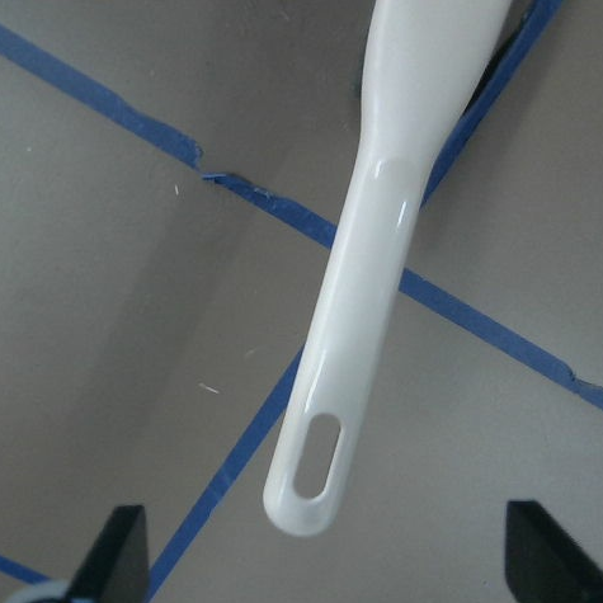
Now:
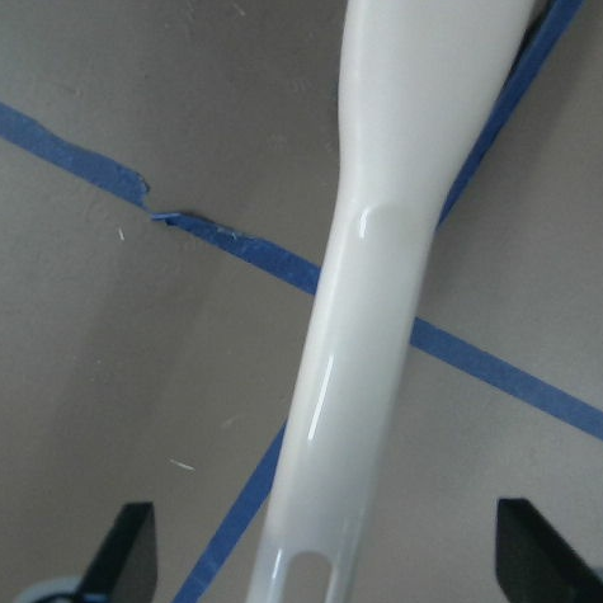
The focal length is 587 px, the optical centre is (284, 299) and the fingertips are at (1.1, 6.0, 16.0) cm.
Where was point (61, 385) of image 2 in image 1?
[114, 314]
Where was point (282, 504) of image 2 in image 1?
[304, 391]
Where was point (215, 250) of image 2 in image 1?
[251, 207]
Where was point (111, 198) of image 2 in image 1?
[170, 160]
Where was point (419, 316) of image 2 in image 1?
[410, 268]
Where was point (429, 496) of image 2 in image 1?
[412, 425]
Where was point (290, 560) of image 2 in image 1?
[309, 421]
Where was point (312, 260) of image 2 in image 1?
[328, 219]
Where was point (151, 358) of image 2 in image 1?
[191, 295]
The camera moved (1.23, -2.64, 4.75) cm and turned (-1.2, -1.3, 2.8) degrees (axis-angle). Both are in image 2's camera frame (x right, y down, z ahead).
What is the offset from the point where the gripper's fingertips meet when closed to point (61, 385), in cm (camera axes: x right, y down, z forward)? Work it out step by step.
Same point in image 1: (114, 314)
Lens distortion: small
Without the rotation = (114, 314) rotated by (1.2, 1.3, -2.8) degrees = (129, 310)
Shift in y = 310 - 385 = -75 px
Pixels from centre = 310 - 299 = 11 px
Depth = (focal length · move down - pixels from centre · move ahead) / shift = (587 · (-2.64) - 11 · 4.75) / (-75) = (-1549.68 - 52.25) / (-75) = -1601.93 / (-75) = 21.4 cm
Right of the camera = (x - centre x) · depth / focal length = (61 - 284) · 21.4 / 587 = -8.1 cm
Down from the camera = (y - centre y) · depth / focal length = (385 - 299) · 21.4 / 587 = 3.1 cm
From the fingertips = (right, down, depth) - fingertips = (-8.1, 3.1, 21.4) - (1.1, 6.0, 16.0) = (-9.2, -2.9, 5.4) cm
If I closed now, would that point be between the fingertips? no
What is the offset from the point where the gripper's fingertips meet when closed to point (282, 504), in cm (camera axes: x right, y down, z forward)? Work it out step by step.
Same point in image 1: (304, 391)
Lens distortion: small
Without the rotation = (304, 391) rotated by (1.2, 1.3, -2.8) degrees = (321, 377)
Shift in y = 377 - 504 = -127 px
Pixels from centre = 377 - 299 = 78 px
Depth = (focal length · move down - pixels from centre · move ahead) / shift = (587 · (-2.64) - 78 · 4.75) / (-127) = (-1549.68 - 370.5) / (-127) = -1920.18 / (-127) = 15.1 cm
Right of the camera = (x - centre x) · depth / focal length = (282 - 284) · 15.1 / 587 = -0.1 cm
Down from the camera = (y - centre y) · depth / focal length = (504 - 299) · 15.1 / 587 = 5.3 cm
From the fingertips = (right, down, depth) - fingertips = (-0.1, 5.3, 15.1) - (1.1, 6.0, 16.0) = (-1.2, -0.7, -0.9) cm
If I closed now, would that point be between the fingertips? yes
